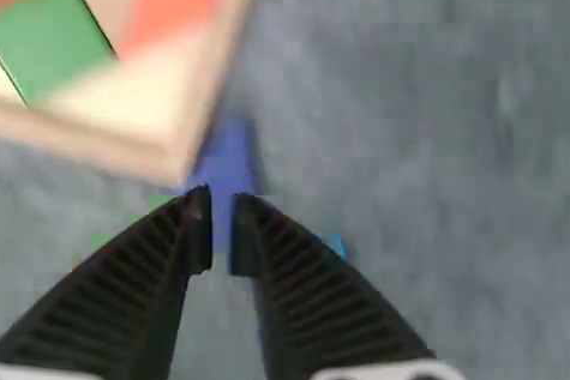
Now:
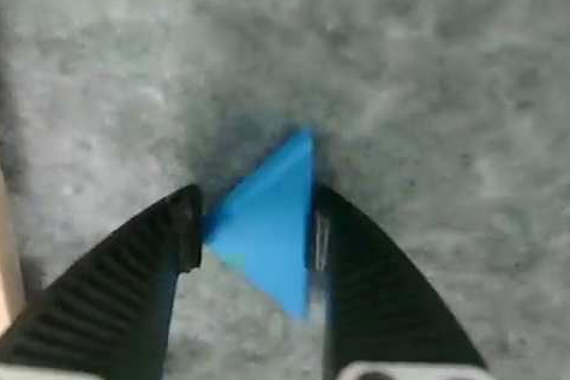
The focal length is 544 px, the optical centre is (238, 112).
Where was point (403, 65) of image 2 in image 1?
[474, 21]
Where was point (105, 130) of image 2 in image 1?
[302, 20]
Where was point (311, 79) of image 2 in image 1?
[426, 17]
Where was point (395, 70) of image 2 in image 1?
[469, 22]
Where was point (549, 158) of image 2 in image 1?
[533, 95]
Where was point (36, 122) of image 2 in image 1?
[264, 5]
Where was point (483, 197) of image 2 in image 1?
[495, 112]
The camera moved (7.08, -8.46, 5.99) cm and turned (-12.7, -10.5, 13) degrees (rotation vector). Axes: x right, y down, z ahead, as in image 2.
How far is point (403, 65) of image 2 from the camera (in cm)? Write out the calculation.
In image 1: (474, 21)
Lens distortion: small
With the camera's turn undone = (474, 21) rotated by (12.7, 10.5, -13) degrees = (582, -202)
Parallax in y = -202 − 65 = -267 px
Pixels from centre = -202 − 112 = -314 px
Depth = (focal length × move down − pixels from centre × move ahead) / parallax = (544 × (-8.46) − (-314) × 5.99) / (-267) = (-4602.24 − (-1880.86)) / (-267) = -2721.38 / (-267) = 10.2 cm
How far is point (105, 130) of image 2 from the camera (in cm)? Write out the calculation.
In image 1: (302, 20)
Lens distortion: small
With the camera's turn undone = (302, 20) rotated by (12.7, 10.5, -13) degrees = (374, -142)
Parallax in y = -142 − 130 = -272 px
Pixels from centre = -142 − 112 = -254 px
Depth = (focal length × move down − pixels from centre × move ahead) / parallax = (544 × (-8.46) − (-254) × 5.99) / (-272) = (-4602.24 − (-1521.46)) / (-272) = -3080.78 / (-272) = 11.3 cm
